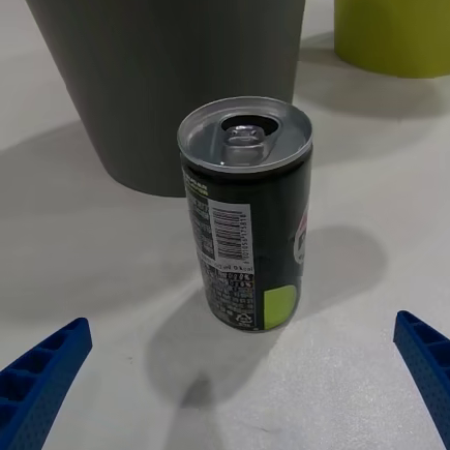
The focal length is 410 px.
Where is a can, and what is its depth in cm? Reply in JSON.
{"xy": [247, 181], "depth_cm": 14.2}
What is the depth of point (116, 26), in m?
0.200
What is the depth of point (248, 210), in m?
0.150
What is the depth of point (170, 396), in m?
0.184
